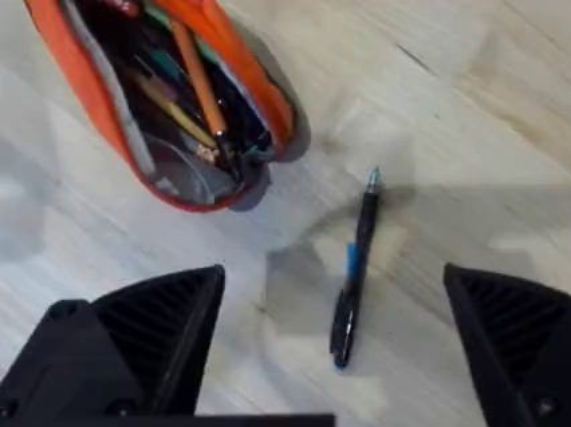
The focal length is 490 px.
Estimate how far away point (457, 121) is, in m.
0.340
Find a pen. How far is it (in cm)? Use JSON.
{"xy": [353, 273], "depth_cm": 34.7}
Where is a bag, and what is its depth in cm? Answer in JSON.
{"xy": [161, 109], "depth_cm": 33.7}
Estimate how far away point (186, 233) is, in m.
0.365
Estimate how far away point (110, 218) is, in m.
0.370
